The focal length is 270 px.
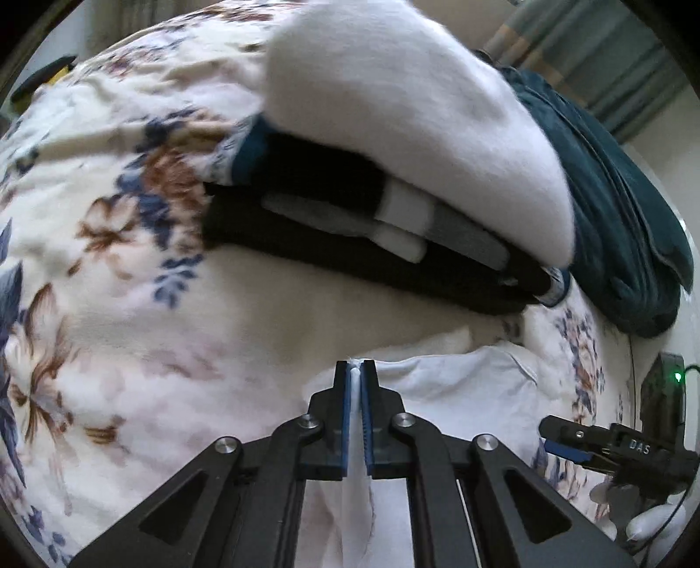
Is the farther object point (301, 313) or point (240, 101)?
point (240, 101)

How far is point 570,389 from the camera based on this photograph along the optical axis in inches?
10.29

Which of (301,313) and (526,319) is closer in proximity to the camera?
(301,313)

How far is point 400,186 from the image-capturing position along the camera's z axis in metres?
0.132

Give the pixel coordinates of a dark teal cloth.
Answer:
(621, 219)

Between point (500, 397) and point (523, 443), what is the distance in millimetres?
69

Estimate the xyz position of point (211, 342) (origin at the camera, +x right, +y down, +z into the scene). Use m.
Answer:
(-0.076, 0.026, 0.130)

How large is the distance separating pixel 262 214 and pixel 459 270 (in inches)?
5.18

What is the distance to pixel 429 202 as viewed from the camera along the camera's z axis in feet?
0.454

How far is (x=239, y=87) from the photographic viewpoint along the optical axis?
19.4 cm

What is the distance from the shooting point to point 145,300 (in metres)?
0.117

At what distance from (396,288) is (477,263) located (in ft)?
0.205

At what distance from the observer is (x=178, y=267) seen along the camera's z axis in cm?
13.5

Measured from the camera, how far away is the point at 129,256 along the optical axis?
117 millimetres

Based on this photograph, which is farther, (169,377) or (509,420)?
(509,420)

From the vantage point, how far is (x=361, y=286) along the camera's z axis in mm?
185

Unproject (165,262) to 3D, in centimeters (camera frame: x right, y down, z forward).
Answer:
(-11.1, -2.0, 13.1)

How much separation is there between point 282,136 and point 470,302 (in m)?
0.185
